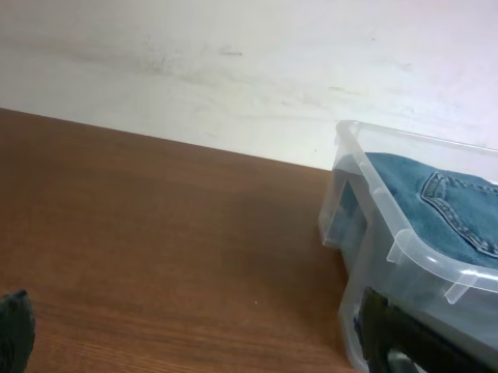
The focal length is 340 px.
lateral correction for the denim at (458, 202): Right by 0.248 metres
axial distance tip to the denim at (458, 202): 0.211 metres
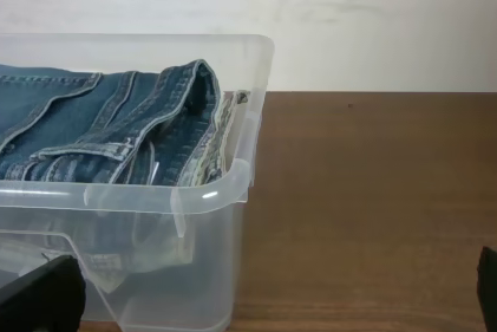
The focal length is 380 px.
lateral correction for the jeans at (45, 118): Left by 0.172 metres
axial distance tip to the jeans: 0.203 metres
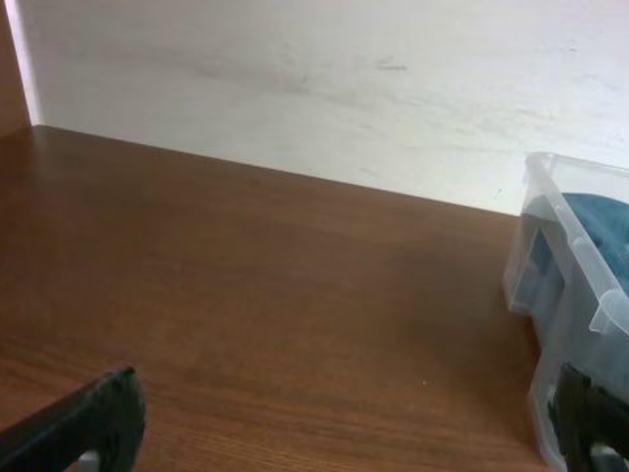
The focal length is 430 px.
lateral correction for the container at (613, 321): Right by 0.130 metres
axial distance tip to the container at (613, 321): 0.100 metres
